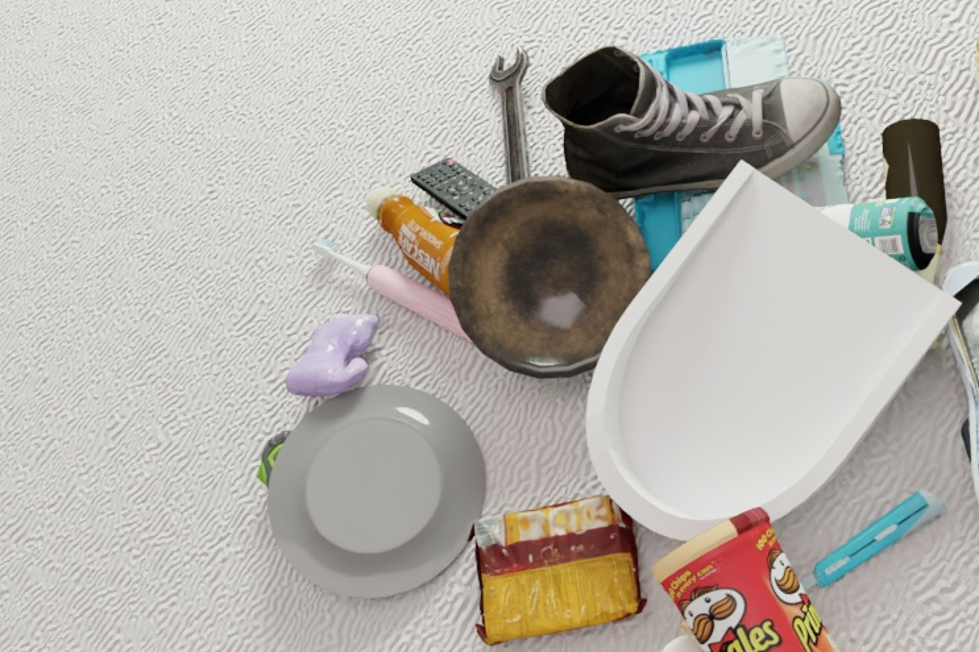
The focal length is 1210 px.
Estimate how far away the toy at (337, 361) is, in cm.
104.8
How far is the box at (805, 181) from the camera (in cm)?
103.7
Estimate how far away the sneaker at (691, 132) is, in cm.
97.7
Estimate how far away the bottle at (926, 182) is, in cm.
94.3
